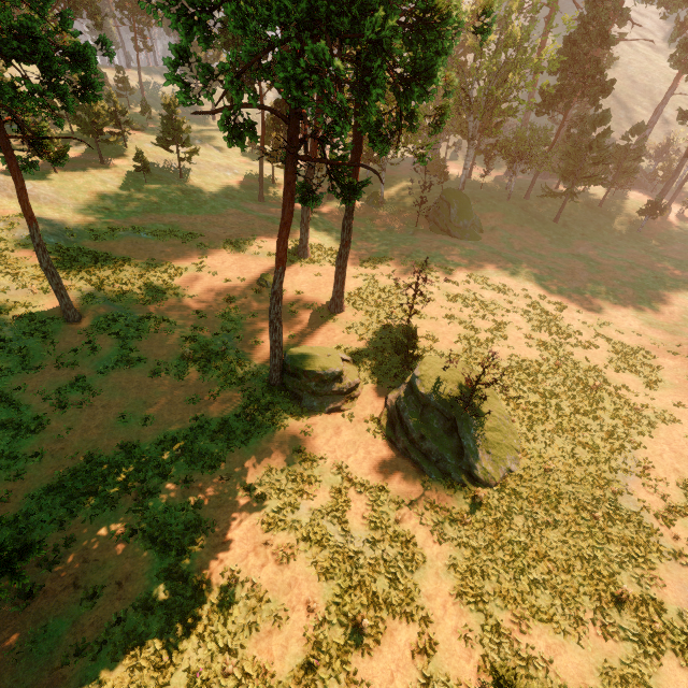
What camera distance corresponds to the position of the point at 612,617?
43.9 ft

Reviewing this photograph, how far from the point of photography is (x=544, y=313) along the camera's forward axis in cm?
3175

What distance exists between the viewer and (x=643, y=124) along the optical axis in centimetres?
4750

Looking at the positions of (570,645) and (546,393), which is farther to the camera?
(546,393)

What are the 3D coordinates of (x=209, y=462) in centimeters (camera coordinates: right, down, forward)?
(-652, 574, 1662)

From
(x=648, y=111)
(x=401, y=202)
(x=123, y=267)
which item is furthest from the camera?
(x=648, y=111)

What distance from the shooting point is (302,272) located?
3300cm

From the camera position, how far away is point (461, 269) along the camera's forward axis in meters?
37.7

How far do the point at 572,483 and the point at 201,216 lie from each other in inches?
1584

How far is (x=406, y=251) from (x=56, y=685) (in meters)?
39.9

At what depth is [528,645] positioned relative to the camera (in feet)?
41.0

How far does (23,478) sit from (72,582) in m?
5.94

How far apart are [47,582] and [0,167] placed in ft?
134

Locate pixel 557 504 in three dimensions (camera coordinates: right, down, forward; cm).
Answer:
(1056, 796, 1703)

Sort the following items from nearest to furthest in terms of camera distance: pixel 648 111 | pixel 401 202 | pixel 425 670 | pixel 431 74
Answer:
pixel 431 74
pixel 425 670
pixel 401 202
pixel 648 111

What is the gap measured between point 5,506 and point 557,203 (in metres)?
69.8

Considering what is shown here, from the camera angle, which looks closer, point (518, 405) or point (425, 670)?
point (425, 670)

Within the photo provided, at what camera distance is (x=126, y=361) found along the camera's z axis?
67.3 feet

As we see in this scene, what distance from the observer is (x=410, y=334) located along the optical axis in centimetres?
2192

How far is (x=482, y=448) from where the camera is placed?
18141mm

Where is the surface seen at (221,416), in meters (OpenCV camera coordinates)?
(-6.74, 4.01, 19.02)

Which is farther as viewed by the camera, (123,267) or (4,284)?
(123,267)

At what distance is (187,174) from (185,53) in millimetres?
40090
